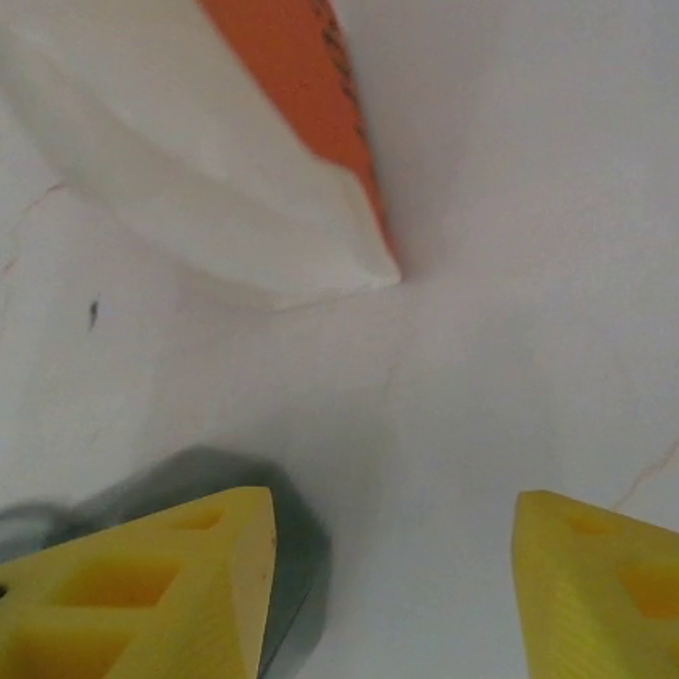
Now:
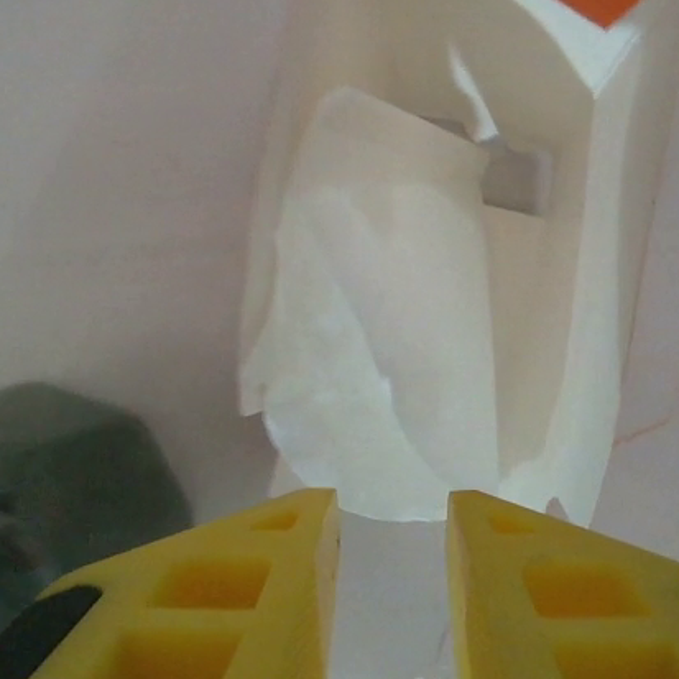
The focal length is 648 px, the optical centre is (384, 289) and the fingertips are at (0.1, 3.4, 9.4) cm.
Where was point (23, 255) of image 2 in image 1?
[170, 348]
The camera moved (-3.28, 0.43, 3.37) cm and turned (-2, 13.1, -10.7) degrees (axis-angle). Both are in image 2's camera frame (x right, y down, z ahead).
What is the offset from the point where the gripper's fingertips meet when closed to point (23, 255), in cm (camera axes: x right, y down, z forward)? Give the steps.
Match in image 1: (170, 348)
Lens distortion: small
Without the rotation = (170, 348) rotated by (2, -13.1, 10.7) degrees = (-16, 271)
Shift in x = -16 - 23 = -39 px
Pixels from centre = -16 - 384 = -400 px
Depth = (focal length · move right - pixels from centre · move ahead) / shift = (648 · (-3.28) - (-400) · 3.37) / (-39) = (-2125.44 - (-1348)) / (-39) = -777.44 / (-39) = 19.9 cm
Right of the camera ≈ -11.2 cm
Down from the camera ≈ -1.1 cm
From the fingertips = (right, down, depth) - fingertips = (-11.2, -1.1, 19.9) - (0.1, 3.4, 9.4) = (-11.3, -4.5, 10.5) cm
Between the fingers? no
